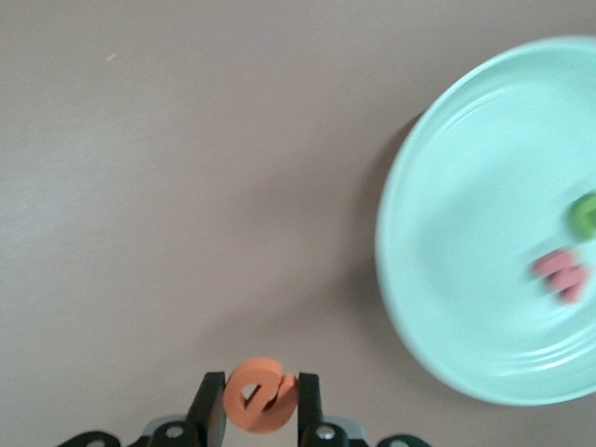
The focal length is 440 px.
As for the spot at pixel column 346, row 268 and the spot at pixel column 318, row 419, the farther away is the spot at pixel column 346, row 268.
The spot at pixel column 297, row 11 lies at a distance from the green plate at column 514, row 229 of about 0.173 metres.
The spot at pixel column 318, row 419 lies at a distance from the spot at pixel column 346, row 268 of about 0.132 metres.
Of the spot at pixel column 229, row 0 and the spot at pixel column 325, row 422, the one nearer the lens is the spot at pixel column 325, row 422.
